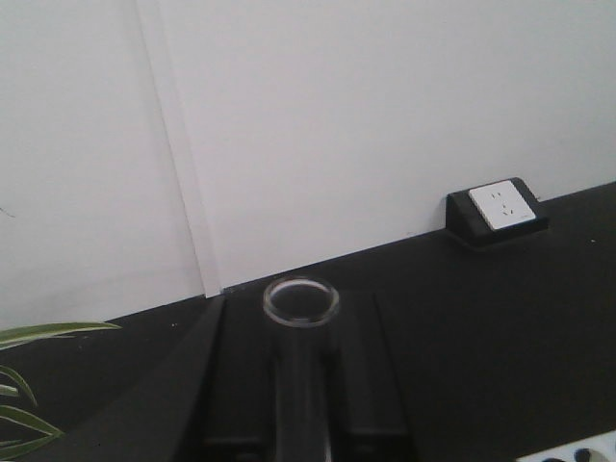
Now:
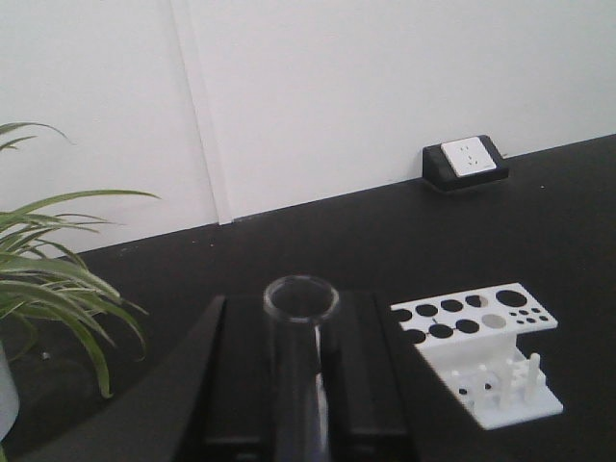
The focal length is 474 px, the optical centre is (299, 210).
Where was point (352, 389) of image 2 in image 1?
on the gripper
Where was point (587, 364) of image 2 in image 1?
out of view
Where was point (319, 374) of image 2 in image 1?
moved
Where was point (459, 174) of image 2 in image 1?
[493, 227]
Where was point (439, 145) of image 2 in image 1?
[466, 191]
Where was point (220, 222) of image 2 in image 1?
[207, 294]
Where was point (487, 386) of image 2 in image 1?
out of view
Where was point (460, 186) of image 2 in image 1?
[494, 240]
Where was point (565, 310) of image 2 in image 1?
out of view
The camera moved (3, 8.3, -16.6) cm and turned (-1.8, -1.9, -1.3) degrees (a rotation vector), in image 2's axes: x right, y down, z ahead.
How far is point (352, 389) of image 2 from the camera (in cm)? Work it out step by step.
Match in image 1: it moves with the camera, so can't triangulate
Depth by eye ≈ 8.2 cm
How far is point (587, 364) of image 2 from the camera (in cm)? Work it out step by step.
Match in image 1: out of view, so can't triangulate
Depth by eye ≈ 54.4 cm
